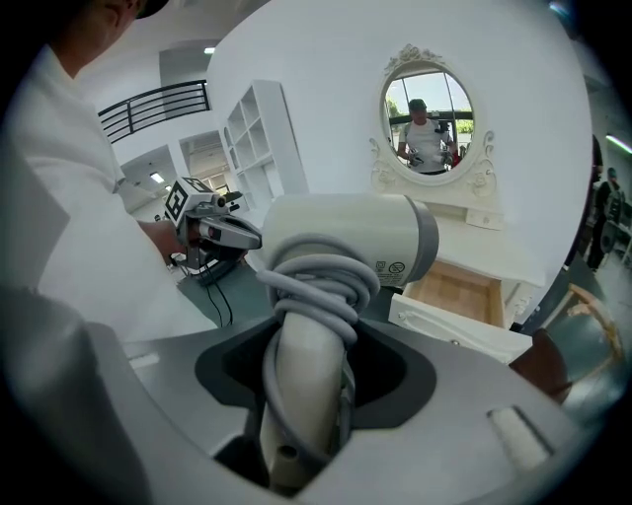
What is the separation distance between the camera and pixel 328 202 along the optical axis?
0.318 feet

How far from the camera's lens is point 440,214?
2.047ft

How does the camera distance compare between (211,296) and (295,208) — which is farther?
(211,296)

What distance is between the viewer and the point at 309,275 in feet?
0.27

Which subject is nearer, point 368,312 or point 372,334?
point 372,334

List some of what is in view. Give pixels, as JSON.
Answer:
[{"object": "drawer", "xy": [464, 295]}, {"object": "handle", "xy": [304, 380]}]

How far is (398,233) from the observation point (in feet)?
0.30

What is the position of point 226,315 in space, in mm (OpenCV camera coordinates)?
(-994, 726, 1421)

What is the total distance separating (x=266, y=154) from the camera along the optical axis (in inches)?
42.22

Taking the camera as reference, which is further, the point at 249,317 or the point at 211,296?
the point at 211,296

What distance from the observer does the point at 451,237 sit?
18.17 inches

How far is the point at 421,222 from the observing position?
0.09m

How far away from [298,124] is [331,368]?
4.763 feet

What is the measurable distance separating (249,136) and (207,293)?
205.6 centimetres

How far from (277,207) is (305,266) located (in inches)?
1.91

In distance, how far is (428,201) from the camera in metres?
0.59

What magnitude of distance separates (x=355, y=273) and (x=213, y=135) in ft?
13.05

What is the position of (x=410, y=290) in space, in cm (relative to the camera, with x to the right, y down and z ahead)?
(30.9, 13.6, 43.7)
